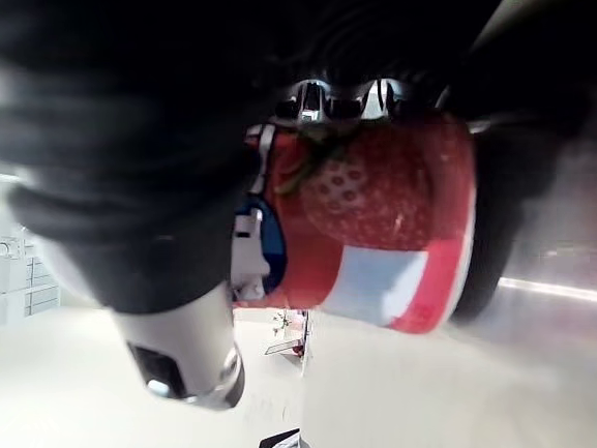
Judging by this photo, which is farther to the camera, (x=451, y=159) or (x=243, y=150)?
(x=451, y=159)

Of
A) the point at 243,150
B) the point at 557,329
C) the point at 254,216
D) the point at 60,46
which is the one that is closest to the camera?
the point at 60,46

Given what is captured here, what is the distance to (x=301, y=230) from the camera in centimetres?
8.9

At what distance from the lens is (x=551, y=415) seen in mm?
128

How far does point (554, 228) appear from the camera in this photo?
0.370 ft

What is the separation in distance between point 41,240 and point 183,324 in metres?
0.034

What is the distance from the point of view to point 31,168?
0.053 meters

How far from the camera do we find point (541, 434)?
0.133m

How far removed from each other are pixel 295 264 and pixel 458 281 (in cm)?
4.7

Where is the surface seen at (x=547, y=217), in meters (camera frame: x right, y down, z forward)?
(0.087, -0.002, 0.114)

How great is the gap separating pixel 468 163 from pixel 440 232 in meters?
0.020

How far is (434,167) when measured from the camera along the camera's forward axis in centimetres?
8.8

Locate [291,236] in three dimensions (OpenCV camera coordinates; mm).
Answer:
(-2, 4, 89)

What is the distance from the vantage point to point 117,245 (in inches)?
2.38

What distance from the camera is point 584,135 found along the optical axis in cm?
10.2

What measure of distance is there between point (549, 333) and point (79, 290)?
0.512ft

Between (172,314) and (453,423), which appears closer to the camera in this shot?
(172,314)

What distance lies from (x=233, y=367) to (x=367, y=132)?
0.259 ft

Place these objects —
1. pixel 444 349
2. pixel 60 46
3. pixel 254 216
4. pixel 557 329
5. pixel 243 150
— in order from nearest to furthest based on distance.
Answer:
pixel 60 46 → pixel 243 150 → pixel 254 216 → pixel 557 329 → pixel 444 349

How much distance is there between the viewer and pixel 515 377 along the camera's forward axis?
0.455ft

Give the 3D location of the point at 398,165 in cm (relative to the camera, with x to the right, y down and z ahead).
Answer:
(2.7, -1.6, 8.8)

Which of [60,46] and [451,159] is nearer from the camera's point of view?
[60,46]
